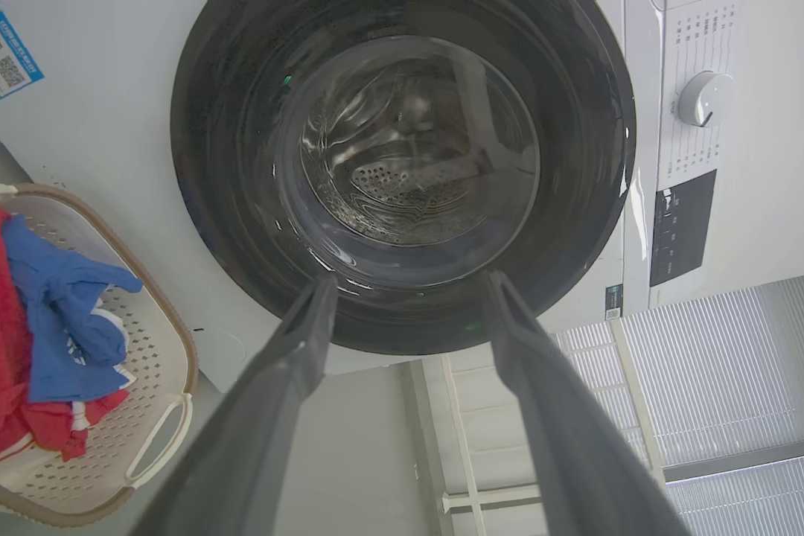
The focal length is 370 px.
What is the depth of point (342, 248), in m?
0.51
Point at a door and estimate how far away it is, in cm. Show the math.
Pixel: (234, 186)
Endpoints: (178, 177), (630, 177)
Span in pixels = 630 - 178 = 452 px
True span ≈ 49.3 cm
Depth = focal length * true span / span in pixels = 370 * 49.3 / 452 = 40.4 cm
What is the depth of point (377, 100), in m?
0.42
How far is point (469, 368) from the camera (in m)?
1.99
